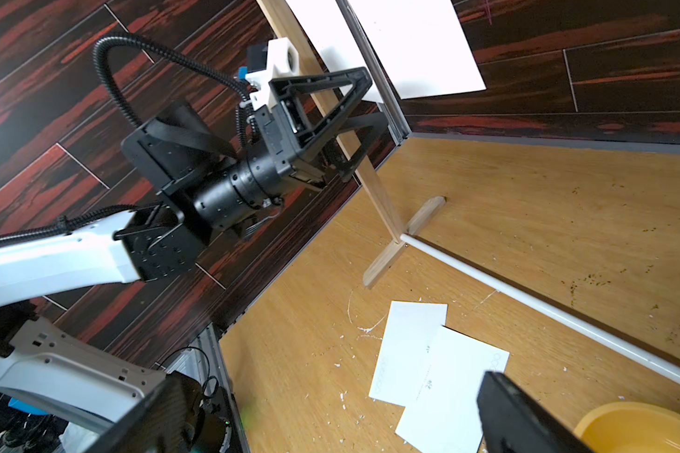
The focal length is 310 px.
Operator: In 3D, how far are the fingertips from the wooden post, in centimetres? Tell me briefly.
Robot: 39.5 cm in a straight line.
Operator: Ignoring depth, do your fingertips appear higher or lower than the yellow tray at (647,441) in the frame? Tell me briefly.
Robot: The fingertips are higher in the frame.
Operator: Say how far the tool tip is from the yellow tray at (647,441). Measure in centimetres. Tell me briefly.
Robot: It's 33.6 cm.
